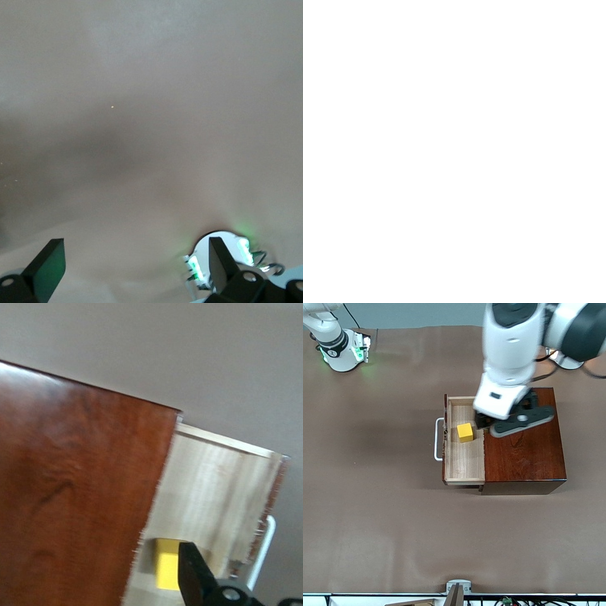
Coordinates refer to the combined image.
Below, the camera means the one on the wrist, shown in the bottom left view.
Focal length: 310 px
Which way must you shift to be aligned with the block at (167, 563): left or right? Right.
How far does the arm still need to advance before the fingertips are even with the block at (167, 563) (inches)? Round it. About 9 in.
